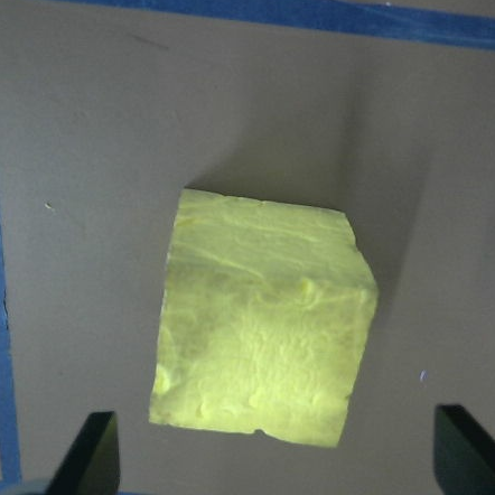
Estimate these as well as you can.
Does the width of the yellow block exceed 40 millimetres?
yes

From the camera, how far is the brown table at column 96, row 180? Roughly is fine. Say it as you would aloud.
one hundred ninety-three millimetres

